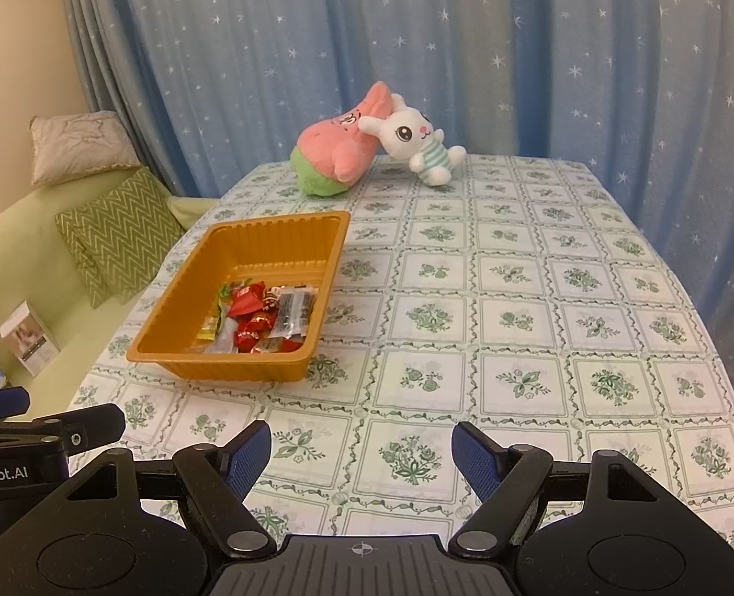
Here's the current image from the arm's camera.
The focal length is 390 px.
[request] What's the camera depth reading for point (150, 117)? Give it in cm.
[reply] 122.3 cm.
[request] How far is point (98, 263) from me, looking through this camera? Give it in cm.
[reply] 111.0 cm.
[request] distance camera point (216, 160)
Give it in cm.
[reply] 132.7 cm.
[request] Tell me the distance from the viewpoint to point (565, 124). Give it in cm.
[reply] 77.3 cm.
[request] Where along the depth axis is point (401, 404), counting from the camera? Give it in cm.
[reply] 35.4 cm.
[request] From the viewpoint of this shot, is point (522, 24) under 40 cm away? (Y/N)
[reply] N.
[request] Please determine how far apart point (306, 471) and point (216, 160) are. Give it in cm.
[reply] 131.9 cm.
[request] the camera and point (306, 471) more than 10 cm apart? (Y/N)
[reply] Y.
